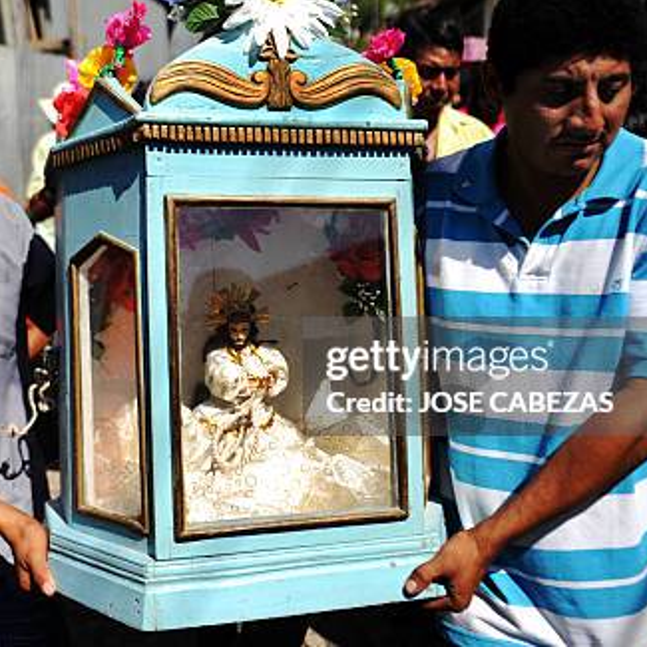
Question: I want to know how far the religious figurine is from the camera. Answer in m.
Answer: 1.61 meters

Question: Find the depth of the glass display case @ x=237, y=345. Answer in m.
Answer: 1.60 meters

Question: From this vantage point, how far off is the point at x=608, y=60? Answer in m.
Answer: 1.44 meters

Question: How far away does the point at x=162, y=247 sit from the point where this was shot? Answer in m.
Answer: 1.50 meters

